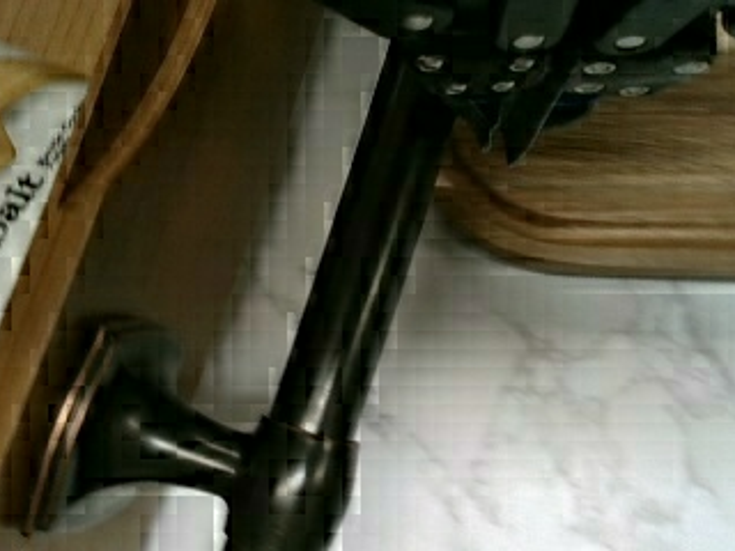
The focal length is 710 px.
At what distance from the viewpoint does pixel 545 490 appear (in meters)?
0.23

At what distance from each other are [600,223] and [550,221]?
0.052 ft

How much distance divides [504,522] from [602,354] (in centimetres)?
6.4

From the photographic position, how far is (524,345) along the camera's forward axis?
24.0cm

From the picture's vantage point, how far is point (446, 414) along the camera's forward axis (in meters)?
0.24

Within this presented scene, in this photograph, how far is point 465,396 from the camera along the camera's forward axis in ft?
0.79

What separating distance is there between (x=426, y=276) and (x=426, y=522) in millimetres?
82

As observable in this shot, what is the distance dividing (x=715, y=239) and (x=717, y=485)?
0.254 ft

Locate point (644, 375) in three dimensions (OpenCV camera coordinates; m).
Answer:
(0.091, 0.033, 0.234)

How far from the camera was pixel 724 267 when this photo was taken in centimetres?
22.7

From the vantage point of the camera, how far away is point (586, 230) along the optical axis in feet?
0.75

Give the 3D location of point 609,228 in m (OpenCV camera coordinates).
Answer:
(0.078, -0.015, 0.228)

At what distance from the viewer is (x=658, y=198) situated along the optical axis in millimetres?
228

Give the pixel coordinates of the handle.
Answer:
(359, 276)

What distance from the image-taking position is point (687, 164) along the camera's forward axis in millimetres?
229
